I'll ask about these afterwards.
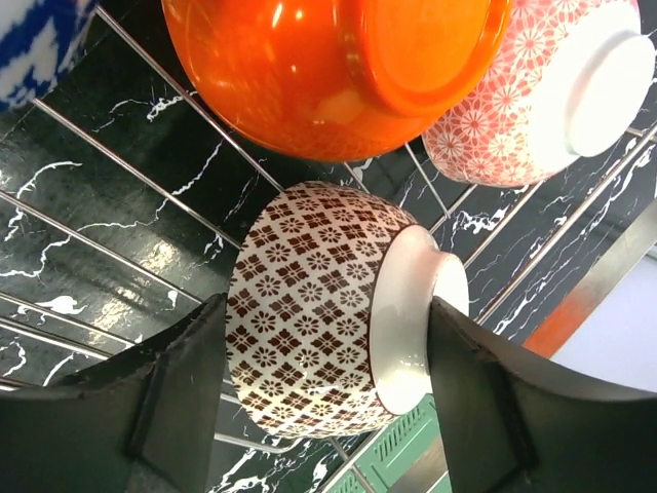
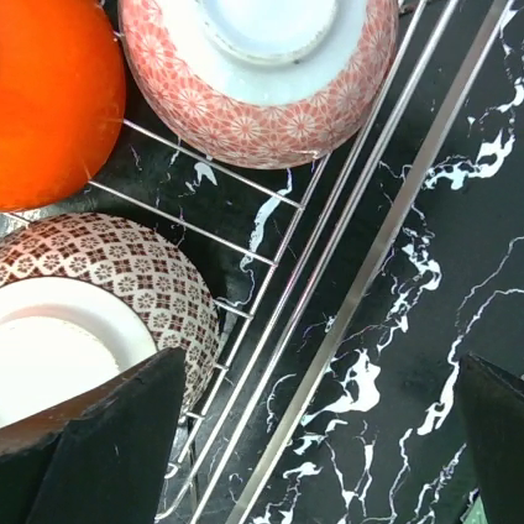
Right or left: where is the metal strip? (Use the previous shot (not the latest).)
left

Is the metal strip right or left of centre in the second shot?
right

